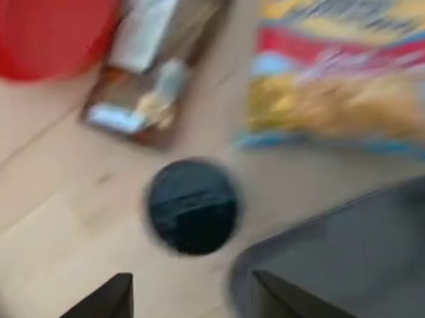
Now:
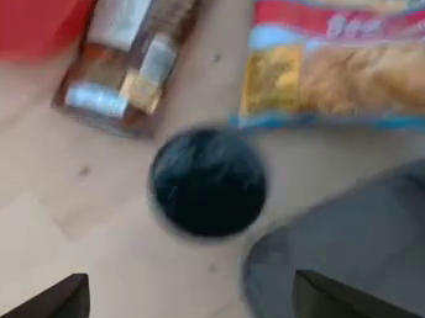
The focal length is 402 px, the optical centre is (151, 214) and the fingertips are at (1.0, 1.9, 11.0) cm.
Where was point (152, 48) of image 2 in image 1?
[164, 72]
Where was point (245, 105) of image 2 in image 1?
[248, 123]
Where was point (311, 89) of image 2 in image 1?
[306, 113]
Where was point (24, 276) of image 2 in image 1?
[52, 268]
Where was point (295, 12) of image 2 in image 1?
[293, 44]
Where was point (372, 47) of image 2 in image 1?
[359, 78]
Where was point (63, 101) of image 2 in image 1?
[87, 118]
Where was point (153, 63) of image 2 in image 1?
[165, 85]
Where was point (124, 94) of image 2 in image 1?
[138, 114]
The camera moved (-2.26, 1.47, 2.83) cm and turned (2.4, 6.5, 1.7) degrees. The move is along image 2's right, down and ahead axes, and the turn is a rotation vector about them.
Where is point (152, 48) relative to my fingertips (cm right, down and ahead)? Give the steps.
In image 1: (164, 72)
Lens distortion: small
With the camera's turn undone = (164, 72) rotated by (-2.4, -6.5, -1.7) degrees = (115, 91)
Parallax in y = 91 - 48 = 43 px
Pixels from centre = 91 - 214 = -123 px
Depth = (focal length * move down - pixels from centre * move ahead) / parallax = (402 * 1.47 - (-123) * 2.83) / 43 = (590.94 - (-348.09)) / 43 = 939.03 / 43 = 21.8 cm
Right of the camera = (x - centre x) * depth / focal length = (152 - 151) * 21.8 / 402 = 0.1 cm
Down from the camera = (y - centre y) * depth / focal length = (48 - 214) * 21.8 / 402 = -9.0 cm
From the fingertips = (right, down, depth) - fingertips = (0.1, -9.0, 21.8) - (1.0, 1.9, 11.0) = (-0.9, -10.9, 10.8) cm
If I closed now, would that point be between the fingertips? no
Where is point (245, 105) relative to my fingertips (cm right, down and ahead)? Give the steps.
In image 1: (248, 123)
Lens distortion: small
With the camera's turn undone = (248, 123) rotated by (-2.4, -6.5, -1.7) degrees = (198, 140)
Parallax in x = 198 - 245 = -47 px
Pixels from centre = 198 - 151 = 47 px
Depth = (focal length * move right - pixels from centre * move ahead) / parallax = (402 * (-2.26) - 47 * 2.83) / (-47) = (-908.52 - 133.01) / (-47) = -1041.53 / (-47) = 22.2 cm
Right of the camera = (x - centre x) * depth / focal length = (245 - 151) * 22.2 / 402 = 5.2 cm
Down from the camera = (y - centre y) * depth / focal length = (105 - 214) * 22.2 / 402 = -6.0 cm
From the fingertips = (right, down, depth) - fingertips = (5.2, -6.0, 22.2) - (1.0, 1.9, 11.0) = (4.2, -7.9, 11.2) cm
If I closed now, would that point be between the fingertips? no
